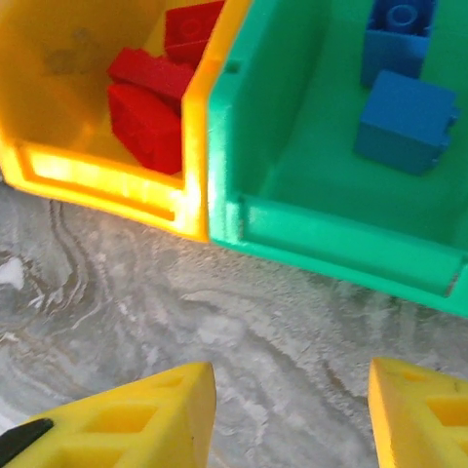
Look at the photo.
- In the camera's image, would moving the blue lego at (409, 116) straight to the right head it toward the red lego at (144, 124)?
= no
- If the gripper moved sideways into the blue lego at (409, 116), which side of the gripper, left or right, would lead into the contact, as the camera sees it?
= right
- If a tool sits on the right side of the red lego at (144, 124) in the camera's view and pushes it sideways, will the red lego at (144, 124) move away from the gripper?
= yes
